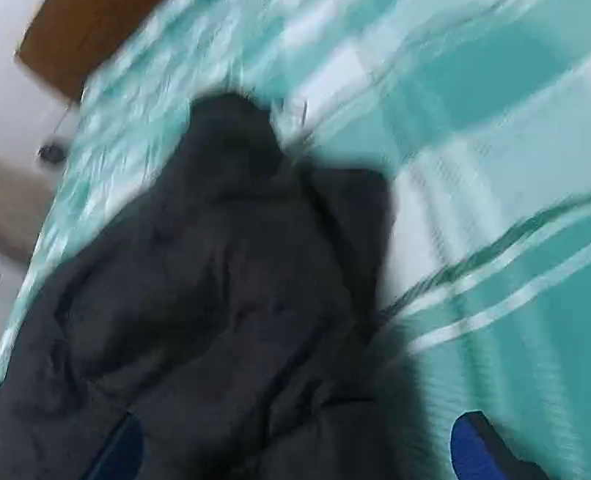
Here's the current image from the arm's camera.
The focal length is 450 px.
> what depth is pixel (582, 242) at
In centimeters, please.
12.4 cm.
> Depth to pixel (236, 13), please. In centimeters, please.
85.1 cm.
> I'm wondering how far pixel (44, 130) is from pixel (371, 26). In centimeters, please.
224.1 cm.
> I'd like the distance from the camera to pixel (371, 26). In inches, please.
13.0 in.
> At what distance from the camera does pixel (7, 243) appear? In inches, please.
81.0 in.
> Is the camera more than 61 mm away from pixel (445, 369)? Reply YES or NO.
YES.
